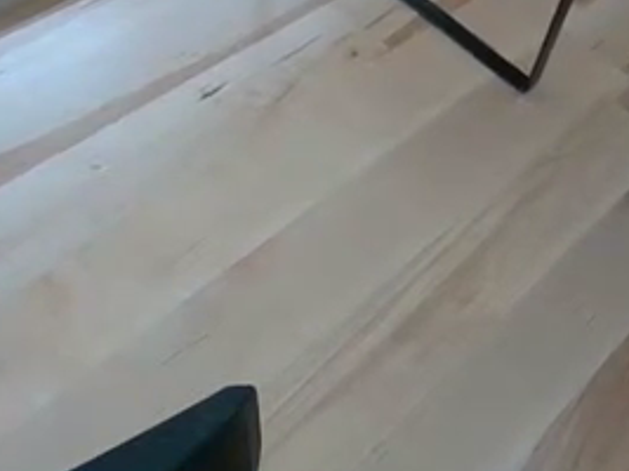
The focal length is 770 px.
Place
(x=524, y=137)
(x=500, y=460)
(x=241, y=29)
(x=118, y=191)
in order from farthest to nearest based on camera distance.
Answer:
(x=241, y=29)
(x=524, y=137)
(x=118, y=191)
(x=500, y=460)

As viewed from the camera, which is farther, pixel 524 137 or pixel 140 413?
pixel 524 137

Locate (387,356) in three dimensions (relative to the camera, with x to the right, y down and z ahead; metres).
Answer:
(0.029, 0.048, 0.296)

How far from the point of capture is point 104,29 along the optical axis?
38.2cm

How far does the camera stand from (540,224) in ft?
1.100

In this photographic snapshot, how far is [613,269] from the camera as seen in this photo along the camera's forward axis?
0.324 m

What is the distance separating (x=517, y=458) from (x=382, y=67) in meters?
0.202

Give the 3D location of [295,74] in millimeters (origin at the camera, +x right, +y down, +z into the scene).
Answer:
(-7, -76, 375)

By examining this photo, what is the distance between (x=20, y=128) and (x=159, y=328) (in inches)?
4.43

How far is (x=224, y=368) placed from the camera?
291 millimetres

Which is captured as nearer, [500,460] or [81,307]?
[500,460]

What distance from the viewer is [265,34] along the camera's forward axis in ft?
1.273

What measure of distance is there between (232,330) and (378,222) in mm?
79

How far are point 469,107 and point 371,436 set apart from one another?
0.573ft

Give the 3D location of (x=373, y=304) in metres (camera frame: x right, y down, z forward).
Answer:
(0.025, 0.028, 0.309)

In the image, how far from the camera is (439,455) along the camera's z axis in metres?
0.275

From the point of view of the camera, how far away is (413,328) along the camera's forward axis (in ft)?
0.996

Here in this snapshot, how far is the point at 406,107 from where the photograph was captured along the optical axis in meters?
0.368

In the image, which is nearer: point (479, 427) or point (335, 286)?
point (479, 427)

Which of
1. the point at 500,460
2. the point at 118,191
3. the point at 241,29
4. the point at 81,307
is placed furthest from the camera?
the point at 241,29

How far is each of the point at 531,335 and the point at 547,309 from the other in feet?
0.050

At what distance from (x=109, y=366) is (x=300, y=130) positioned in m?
0.134

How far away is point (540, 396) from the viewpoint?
28.9cm
